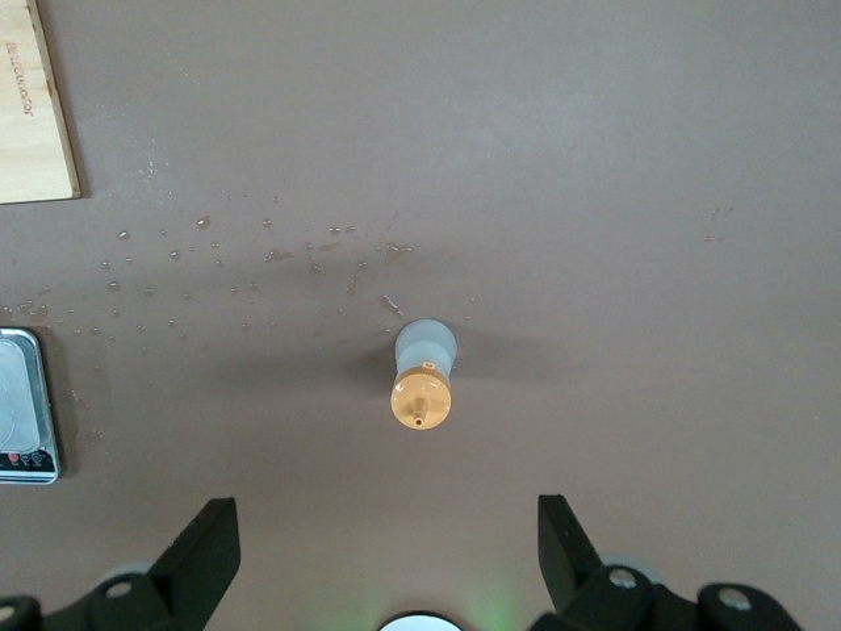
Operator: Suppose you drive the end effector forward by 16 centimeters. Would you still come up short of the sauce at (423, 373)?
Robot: Yes
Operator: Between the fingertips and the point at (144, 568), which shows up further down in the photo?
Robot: The point at (144, 568)
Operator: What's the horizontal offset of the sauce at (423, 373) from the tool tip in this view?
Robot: 1.3 centimeters right
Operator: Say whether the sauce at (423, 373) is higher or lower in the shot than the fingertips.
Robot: Higher
